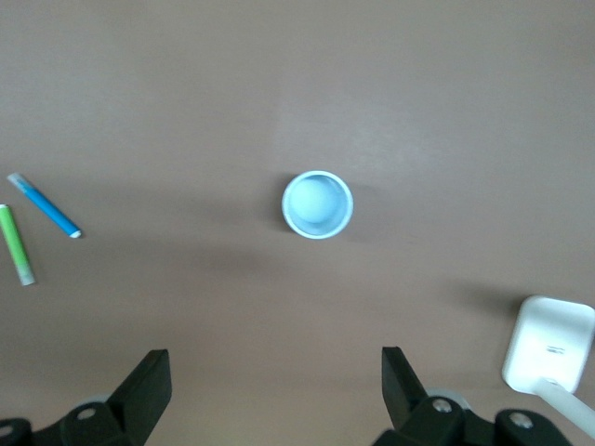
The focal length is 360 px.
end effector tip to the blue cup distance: 40.4 cm
